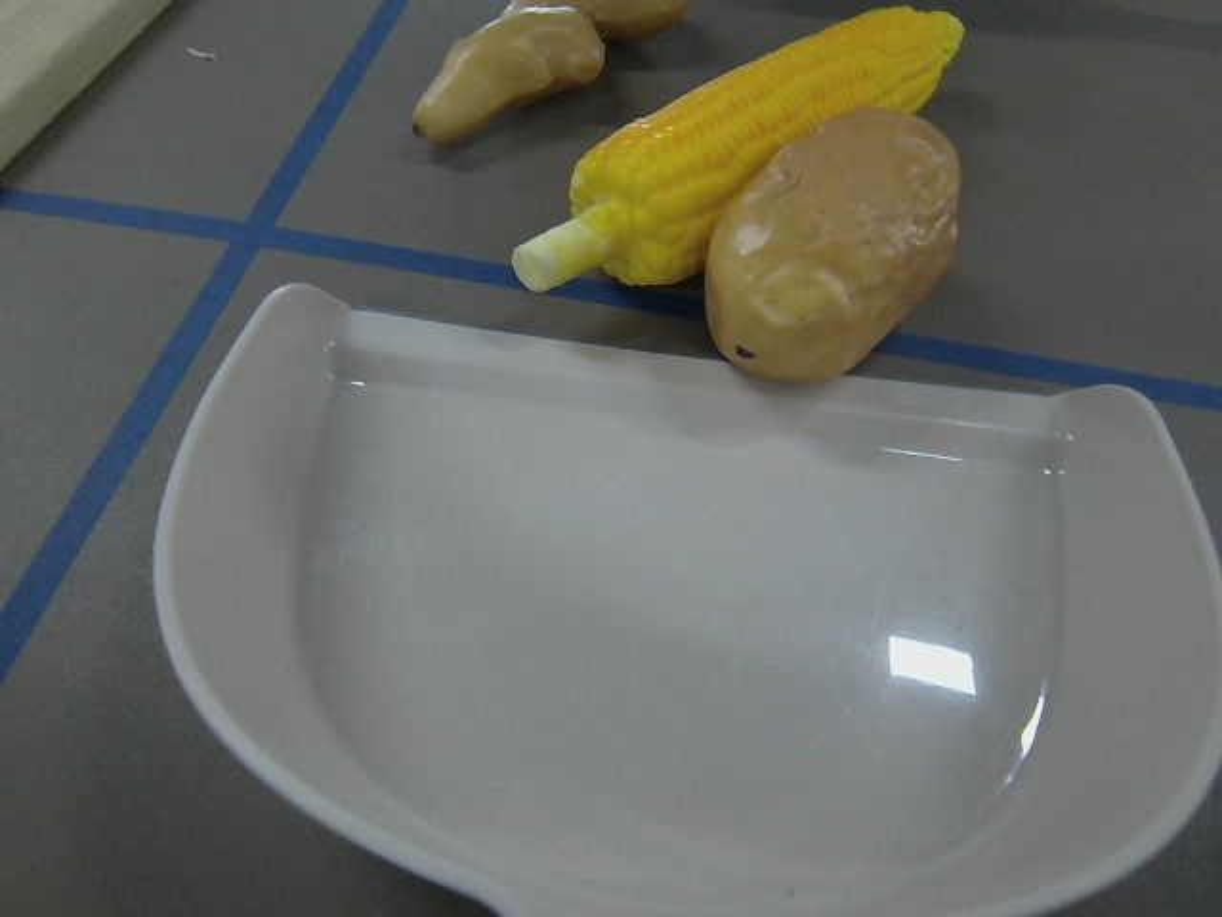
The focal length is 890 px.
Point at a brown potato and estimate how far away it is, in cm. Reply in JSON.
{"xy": [833, 239], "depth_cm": 22.5}
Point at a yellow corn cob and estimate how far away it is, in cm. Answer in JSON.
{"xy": [652, 190], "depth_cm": 24.6}
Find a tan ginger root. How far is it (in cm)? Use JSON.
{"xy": [537, 52], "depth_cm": 31.6}
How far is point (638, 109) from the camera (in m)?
0.34
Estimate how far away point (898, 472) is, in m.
0.25
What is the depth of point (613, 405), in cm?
25.4
